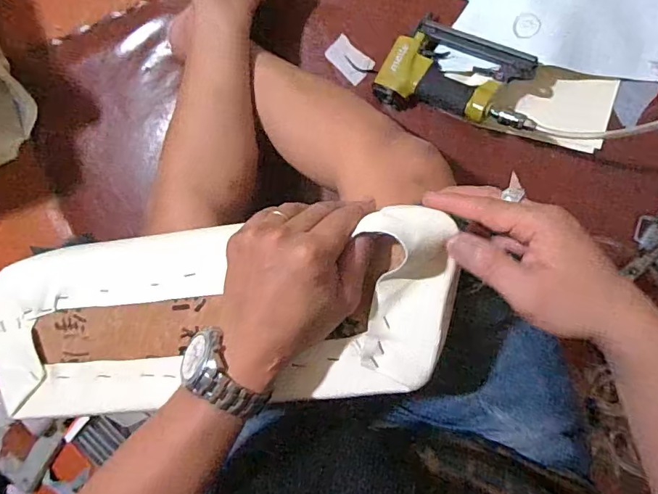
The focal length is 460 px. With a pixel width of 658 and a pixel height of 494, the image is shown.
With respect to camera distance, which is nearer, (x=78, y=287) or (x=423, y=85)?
(x=78, y=287)

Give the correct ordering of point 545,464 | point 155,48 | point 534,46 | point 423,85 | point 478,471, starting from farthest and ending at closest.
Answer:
point 155,48
point 423,85
point 534,46
point 545,464
point 478,471

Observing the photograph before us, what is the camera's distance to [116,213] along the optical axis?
2.564ft

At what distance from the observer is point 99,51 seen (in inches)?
29.71

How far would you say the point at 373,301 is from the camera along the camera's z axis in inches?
13.88

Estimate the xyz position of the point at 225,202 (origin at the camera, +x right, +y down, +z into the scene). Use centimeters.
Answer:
(-12.8, -5.6, 57.6)

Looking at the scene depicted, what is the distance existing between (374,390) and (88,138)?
0.667 meters

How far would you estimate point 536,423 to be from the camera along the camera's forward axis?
430mm

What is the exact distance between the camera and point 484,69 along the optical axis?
636 mm

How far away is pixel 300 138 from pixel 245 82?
123 mm

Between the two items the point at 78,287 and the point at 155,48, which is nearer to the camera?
the point at 78,287

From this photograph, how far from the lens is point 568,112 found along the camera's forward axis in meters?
0.647

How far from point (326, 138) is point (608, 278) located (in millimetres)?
346

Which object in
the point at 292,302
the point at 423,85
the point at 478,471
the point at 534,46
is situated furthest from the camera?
the point at 423,85

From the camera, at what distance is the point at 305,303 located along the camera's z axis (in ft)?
1.013

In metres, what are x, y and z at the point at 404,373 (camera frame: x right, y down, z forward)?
(0.058, 0.097, 0.357)

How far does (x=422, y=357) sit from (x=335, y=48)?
1.720 ft

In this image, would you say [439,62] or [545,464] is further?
[439,62]

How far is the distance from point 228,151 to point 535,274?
0.416 meters

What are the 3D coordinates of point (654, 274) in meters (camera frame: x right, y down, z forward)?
(0.451, 0.038, 0.637)

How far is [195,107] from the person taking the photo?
1.899 ft

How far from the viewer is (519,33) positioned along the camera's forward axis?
24.15 inches

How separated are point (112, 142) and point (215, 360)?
581 millimetres
